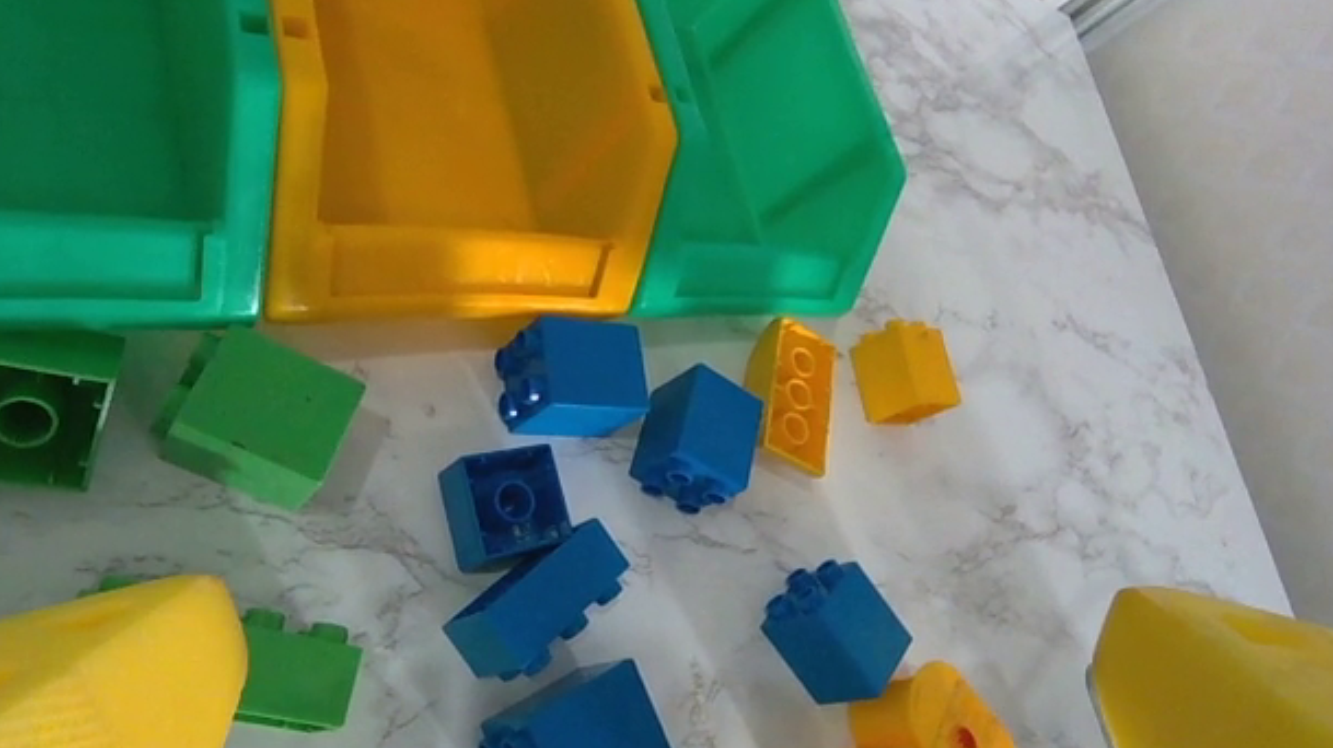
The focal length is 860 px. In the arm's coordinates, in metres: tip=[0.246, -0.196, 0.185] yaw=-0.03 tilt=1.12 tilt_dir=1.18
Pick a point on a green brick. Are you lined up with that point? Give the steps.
Green brick: pixel (257, 418)
Where the gripper would land, going straight down: (312, 717)
Error right in the picture ≈ -0.028 m
Error up in the picture ≈ 0.069 m
Picture right, in the arm's axes = (cos(yaw), sin(yaw)) = (cos(-0.03), sin(-0.03)) = (1.000, -0.030)
Picture up, in the arm's axes = (-sin(yaw), cos(yaw)) = (0.030, 1.000)
Move = error right × picture right + error up × picture up = -0.028 × (1.000, -0.030) + 0.069 × (0.030, 1.000) = (-0.026, 0.070) m
New position = tip + move = (0.246, -0.196) + (-0.026, 0.070) = (0.220, -0.126) m
Length of the move = √((-0.026)² + 0.070²) = 0.075 m
Lined up (within 0.02 m)? 0.075 ≥ 0.02, so no
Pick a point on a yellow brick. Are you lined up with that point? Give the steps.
Yellow brick: pixel (905, 370)
Where the gripper would land, going straight down: (312, 717)
Error right in the picture ≈ 0.229 m
Error up in the picture ≈ 0.161 m
Picture right, in the arm's axes = (cos(yaw), sin(yaw)) = (cos(-0.03), sin(-0.03)) = (1.000, -0.030)
Picture up, in the arm's axes = (-sin(yaw), cos(yaw)) = (0.030, 1.000)
Move = error right × picture right + error up × picture up = 0.229 × (1.000, -0.030) + 0.161 × (0.030, 1.000) = (0.234, 0.154) m
New position = tip + move = (0.246, -0.196) + (0.234, 0.154) = (0.480, -0.042) m
Length of the move = √(0.234² + 0.154²) = 0.280 m
Lined up (within 0.02 m)? 0.280 ≥ 0.02, so no
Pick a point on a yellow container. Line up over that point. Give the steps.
Yellow container: pixel (480, 178)
Where the gripper would land, going straight down: (312, 717)
Error right in the picture ≈ 0.030 m
Error up in the picture ≈ 0.193 m
Picture right, in the arm's axes = (cos(yaw), sin(yaw)) = (cos(-0.03), sin(-0.03)) = (1.000, -0.030)
Picture up, in the arm's axes = (-sin(yaw), cos(yaw)) = (0.030, 1.000)
Move = error right × picture right + error up × picture up = 0.030 × (1.000, -0.030) + 0.193 × (0.030, 1.000) = (0.036, 0.192) m
New position = tip + move = (0.246, -0.196) + (0.036, 0.192) = (0.282, -0.004) m
Length of the move = √(0.036² + 0.192²) = 0.195 m
Lined up to begin with (within 0.02 m)? 0.195 ≥ 0.02, so no
